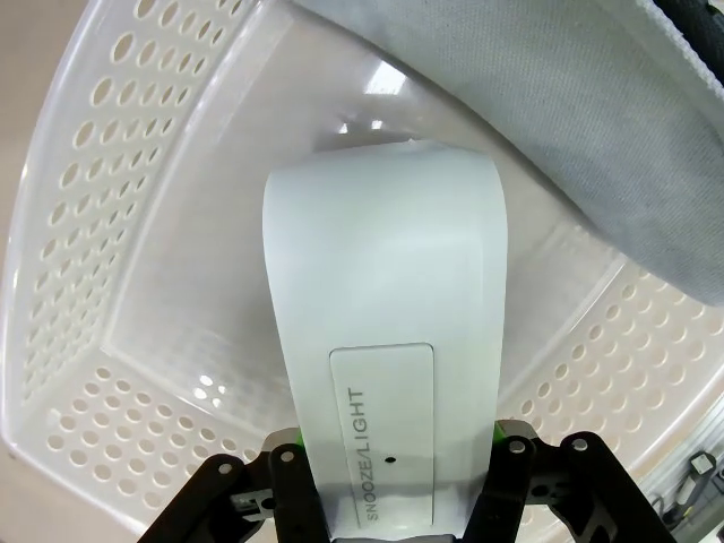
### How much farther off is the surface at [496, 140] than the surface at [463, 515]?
about 0.045 metres

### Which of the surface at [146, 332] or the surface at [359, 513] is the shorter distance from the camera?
the surface at [359, 513]

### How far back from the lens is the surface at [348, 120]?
about 0.145 metres

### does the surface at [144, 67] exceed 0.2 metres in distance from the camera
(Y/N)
N

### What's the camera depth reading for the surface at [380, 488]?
about 0.097 metres

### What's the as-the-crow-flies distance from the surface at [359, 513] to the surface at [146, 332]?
about 0.130 metres

